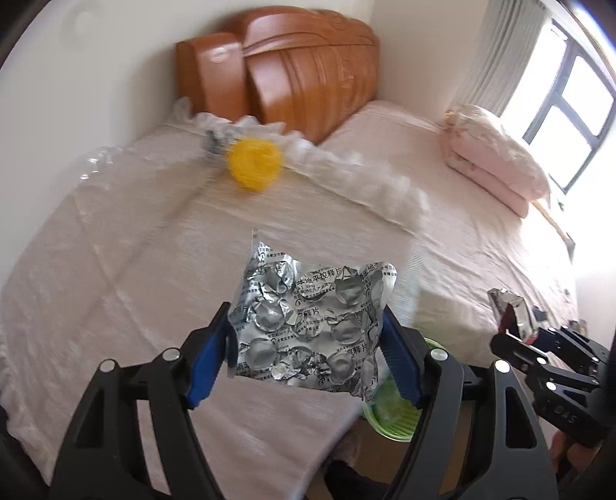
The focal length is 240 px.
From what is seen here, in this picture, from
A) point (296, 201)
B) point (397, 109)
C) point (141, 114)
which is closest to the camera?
point (296, 201)

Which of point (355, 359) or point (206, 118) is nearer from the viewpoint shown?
point (355, 359)

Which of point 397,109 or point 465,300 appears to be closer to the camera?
point 465,300

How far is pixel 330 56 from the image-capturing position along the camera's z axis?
69.9 cm

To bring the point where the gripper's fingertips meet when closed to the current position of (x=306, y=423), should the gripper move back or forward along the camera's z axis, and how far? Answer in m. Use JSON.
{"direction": "forward", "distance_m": 0.043}

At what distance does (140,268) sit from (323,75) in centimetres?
85.8

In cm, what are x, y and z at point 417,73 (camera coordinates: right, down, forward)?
(79.5, -122.8, 115.9)

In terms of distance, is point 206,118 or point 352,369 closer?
point 352,369

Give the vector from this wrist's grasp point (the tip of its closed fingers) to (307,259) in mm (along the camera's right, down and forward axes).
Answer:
(4, -24, 138)

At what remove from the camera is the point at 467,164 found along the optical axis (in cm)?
97.1

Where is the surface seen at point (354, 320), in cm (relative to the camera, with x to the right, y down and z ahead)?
(2.4, 3.3, 10.6)

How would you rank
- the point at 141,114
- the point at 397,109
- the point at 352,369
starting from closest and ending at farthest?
1. the point at 352,369
2. the point at 141,114
3. the point at 397,109

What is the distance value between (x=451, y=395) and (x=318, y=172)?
33.9 cm

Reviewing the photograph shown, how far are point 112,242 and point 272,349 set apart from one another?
296 millimetres

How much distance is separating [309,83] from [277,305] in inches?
31.28

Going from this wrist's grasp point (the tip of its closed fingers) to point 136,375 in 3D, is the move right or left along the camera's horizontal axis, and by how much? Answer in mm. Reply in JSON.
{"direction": "left", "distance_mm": 61}

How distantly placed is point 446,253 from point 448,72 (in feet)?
4.45

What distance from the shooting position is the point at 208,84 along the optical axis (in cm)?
38.1

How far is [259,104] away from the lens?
0.51 metres

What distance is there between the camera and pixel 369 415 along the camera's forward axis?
414 mm

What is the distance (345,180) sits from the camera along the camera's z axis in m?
0.34

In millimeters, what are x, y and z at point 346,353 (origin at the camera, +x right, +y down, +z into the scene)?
(19, 47, 99)

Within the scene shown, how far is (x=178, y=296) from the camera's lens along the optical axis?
0.741 ft

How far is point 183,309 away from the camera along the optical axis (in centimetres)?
21.9

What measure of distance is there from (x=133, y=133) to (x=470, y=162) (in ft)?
4.59

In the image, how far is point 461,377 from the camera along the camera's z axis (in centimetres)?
5.7

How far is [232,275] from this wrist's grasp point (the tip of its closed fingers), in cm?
14.0
